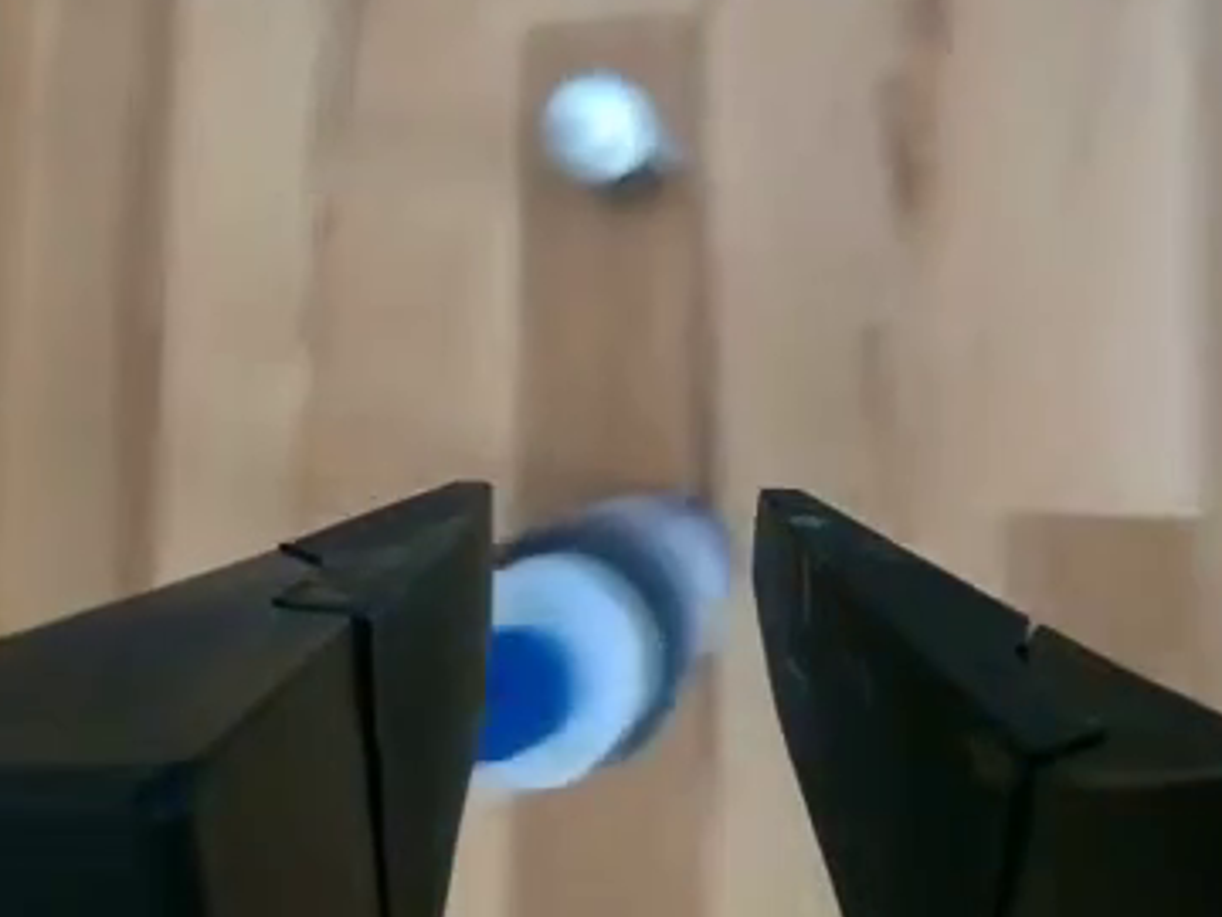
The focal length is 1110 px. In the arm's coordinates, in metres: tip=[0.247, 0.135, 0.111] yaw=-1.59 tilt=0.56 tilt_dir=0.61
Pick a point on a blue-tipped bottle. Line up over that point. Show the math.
Blue-tipped bottle: at (616, 579)
Spot straight below the gripper: (792, 488)
Offset right in the picture ≈ -0.013 m
Offset up in the picture ≈ -0.008 m
Picture right, in the arm's axes = (cos(yaw), sin(yaw)) = (cos(-1.59), sin(-1.59)) = (-0.019, -1.000)
Picture up, in the arm's axes = (-sin(yaw), cos(yaw)) = (1.000, -0.019)
Move = offset right × picture right + offset up × picture up = -0.013 × (-0.019, -1.000) + (-0.008) × (1.000, -0.019) = (-0.008, 0.013) m
Goal = tip + move = (0.247, 0.135) + (-0.008, 0.013) = (0.239, 0.148) m
Distance to move = √((-0.008)² + 0.013²) = 0.015 m
Lined up to begin with (within 0.02 m)? 0.015 < 0.02, so yes
